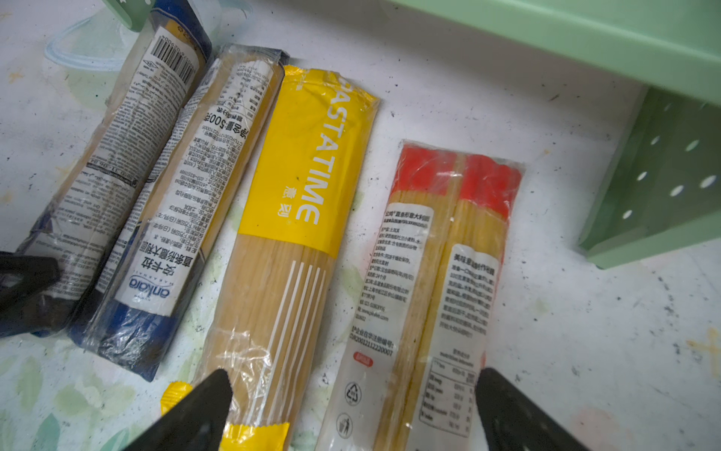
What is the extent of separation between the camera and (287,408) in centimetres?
14.8

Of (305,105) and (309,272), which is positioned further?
(305,105)

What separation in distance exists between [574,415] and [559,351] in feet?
0.11

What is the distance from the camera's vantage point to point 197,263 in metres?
0.19

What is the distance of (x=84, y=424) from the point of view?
0.609ft

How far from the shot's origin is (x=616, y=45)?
7.5cm

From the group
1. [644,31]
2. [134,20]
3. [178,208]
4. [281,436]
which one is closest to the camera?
[644,31]

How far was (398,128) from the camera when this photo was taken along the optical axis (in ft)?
0.73

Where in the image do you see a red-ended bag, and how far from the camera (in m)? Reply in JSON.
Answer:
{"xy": [436, 274], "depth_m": 0.152}

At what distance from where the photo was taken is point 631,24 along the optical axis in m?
0.07

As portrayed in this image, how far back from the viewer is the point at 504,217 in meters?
0.16

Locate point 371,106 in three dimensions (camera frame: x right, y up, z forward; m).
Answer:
(0.015, 0.105, 0.215)

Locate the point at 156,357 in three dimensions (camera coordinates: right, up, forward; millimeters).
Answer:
(-141, -79, 180)

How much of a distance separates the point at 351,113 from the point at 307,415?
210 mm

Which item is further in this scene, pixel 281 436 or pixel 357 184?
pixel 357 184

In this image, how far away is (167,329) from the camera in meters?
0.18

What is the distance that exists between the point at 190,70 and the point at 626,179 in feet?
1.12

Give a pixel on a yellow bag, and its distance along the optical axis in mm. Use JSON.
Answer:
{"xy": [297, 195], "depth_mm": 179}

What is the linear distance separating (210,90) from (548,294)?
12.00 inches
